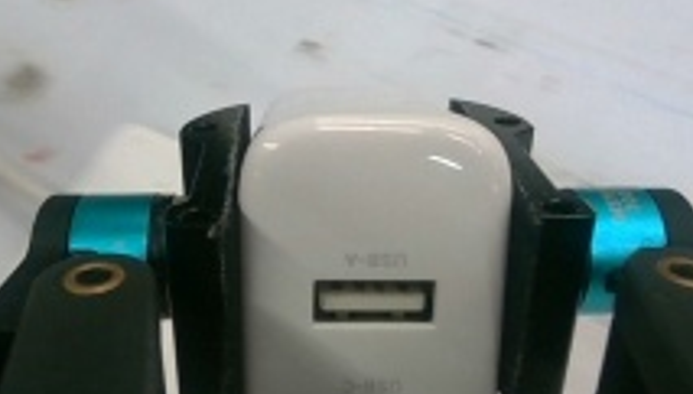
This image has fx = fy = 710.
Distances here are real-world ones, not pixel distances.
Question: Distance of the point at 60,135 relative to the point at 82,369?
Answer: about 0.293 m

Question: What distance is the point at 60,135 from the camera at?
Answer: about 0.326 m

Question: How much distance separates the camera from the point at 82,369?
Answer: about 0.060 m

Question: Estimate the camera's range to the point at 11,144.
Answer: about 0.333 m

